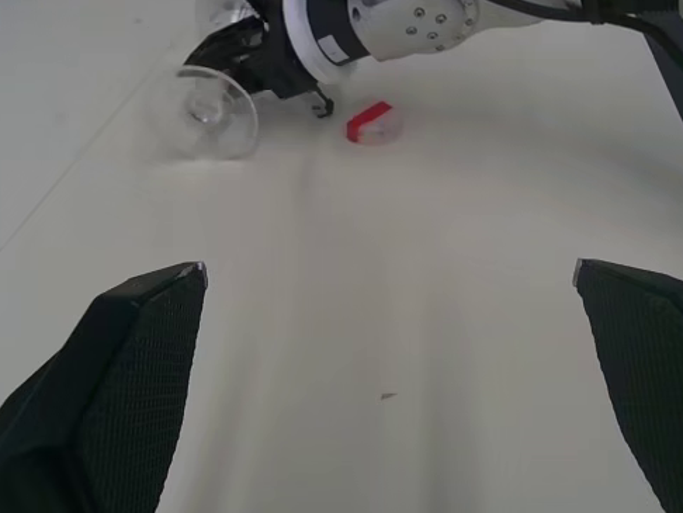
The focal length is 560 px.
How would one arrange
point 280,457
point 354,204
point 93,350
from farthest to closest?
point 354,204
point 280,457
point 93,350

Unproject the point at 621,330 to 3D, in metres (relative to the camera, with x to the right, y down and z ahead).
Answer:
(0.044, 0.012, 0.087)

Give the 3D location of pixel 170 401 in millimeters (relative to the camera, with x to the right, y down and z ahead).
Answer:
(-25, 22, 84)

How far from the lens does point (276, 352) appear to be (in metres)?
0.25

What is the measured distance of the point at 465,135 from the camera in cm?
34.3

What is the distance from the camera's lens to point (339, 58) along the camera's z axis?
31.5cm

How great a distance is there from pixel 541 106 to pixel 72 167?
310mm

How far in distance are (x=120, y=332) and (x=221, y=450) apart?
0.533 feet

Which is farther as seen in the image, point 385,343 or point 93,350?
point 385,343

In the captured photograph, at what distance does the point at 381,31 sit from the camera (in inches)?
11.51

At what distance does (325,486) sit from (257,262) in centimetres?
12.0

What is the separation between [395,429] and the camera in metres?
0.22

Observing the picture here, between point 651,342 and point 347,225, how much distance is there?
226mm

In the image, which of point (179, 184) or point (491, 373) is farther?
point (179, 184)

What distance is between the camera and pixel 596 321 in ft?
0.32

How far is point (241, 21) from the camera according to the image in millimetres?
338

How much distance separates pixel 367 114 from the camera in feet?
1.15
